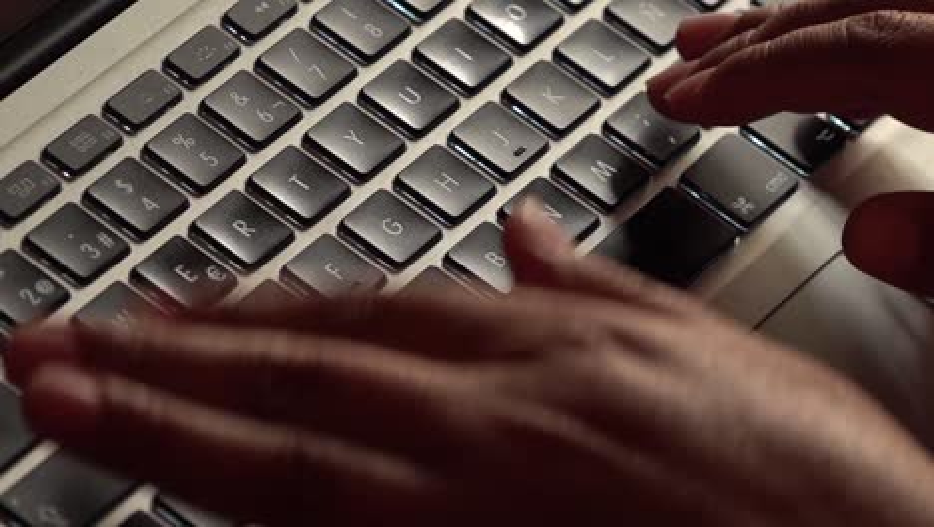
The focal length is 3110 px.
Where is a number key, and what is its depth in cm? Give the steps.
Location: (76, 244)
Edges: (32, 230), (120, 258)
Size in pixels = √((120 - 32)² + (258 - 230)²) = 92 px
Physical size ≈ 1.7 cm
Distance from the camera = focal length · physical size / size in pixels = 3110 · 1.7 / 92 = 57.5 cm
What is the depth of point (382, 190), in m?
0.587
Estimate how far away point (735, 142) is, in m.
0.606
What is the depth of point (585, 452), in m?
0.535
